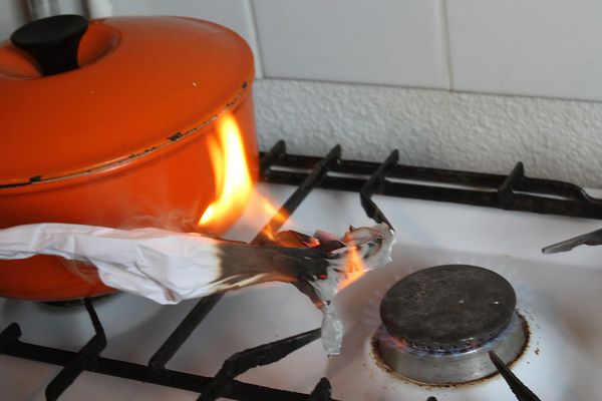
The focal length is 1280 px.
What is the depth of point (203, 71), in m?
0.852
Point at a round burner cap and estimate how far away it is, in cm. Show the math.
Location: (447, 308)
Endpoints: (380, 315), (516, 300)
Size in pixels = sqrt((516 - 380)**2 + (315 - 300)**2) = 137 px
Physical size ~ 8.9 cm
Depth = focal length * physical size / size in pixels = 1280 * 8.9 / 137 = 83.2 cm
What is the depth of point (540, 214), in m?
0.944
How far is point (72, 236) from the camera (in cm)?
76.1
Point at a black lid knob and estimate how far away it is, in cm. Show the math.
Location: (52, 41)
Endpoints: (13, 44), (80, 38)
Size in pixels = sqrt((80 - 13)**2 + (44 - 38)**2) = 67 px
Physical size ~ 4.5 cm
Depth = focal length * physical size / size in pixels = 1280 * 4.5 / 67 = 86.0 cm
